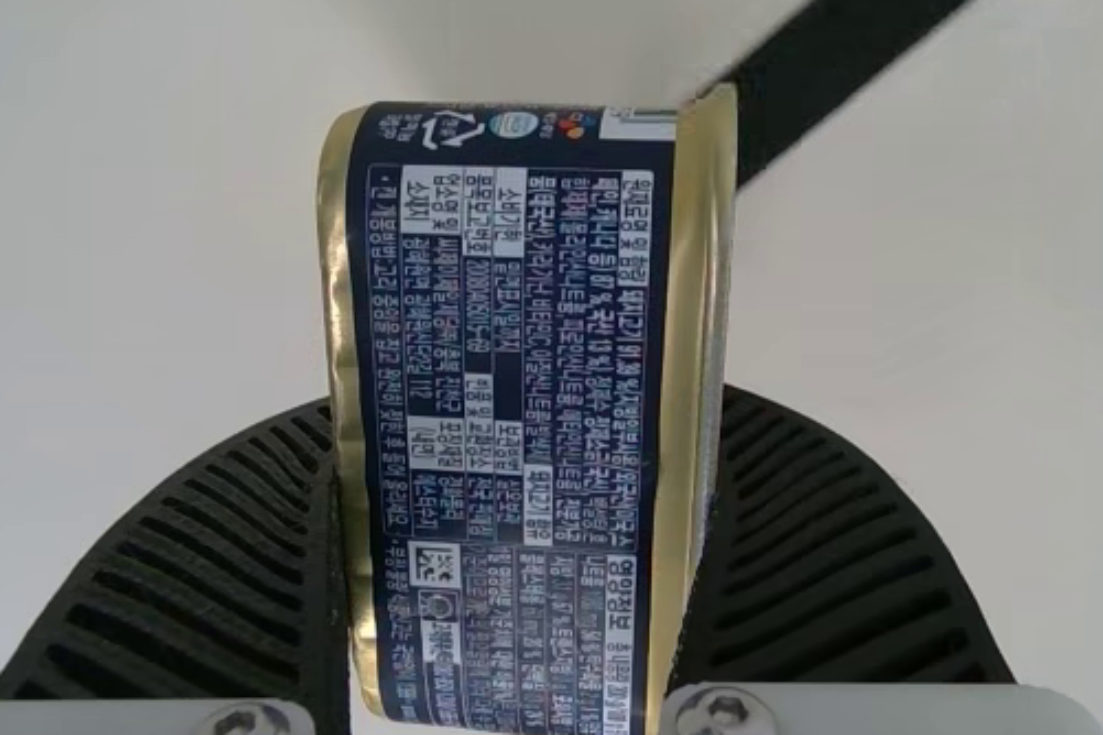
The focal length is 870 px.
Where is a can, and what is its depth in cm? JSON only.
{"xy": [525, 260], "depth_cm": 9.2}
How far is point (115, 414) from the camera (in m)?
0.220
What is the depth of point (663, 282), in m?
0.091
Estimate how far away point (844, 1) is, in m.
0.200
